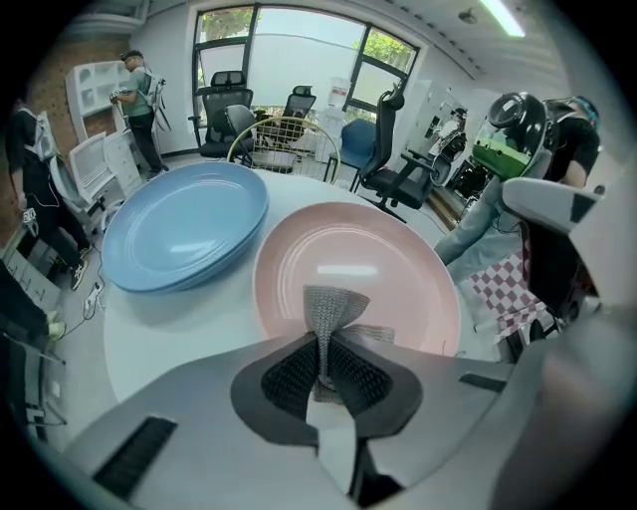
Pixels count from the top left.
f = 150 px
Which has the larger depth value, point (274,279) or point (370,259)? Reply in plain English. It would be point (370,259).
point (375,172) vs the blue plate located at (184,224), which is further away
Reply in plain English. Point (375,172) is the more distant one.
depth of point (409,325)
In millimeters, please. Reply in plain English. Looks like 159 mm.
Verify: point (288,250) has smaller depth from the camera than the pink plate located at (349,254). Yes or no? yes
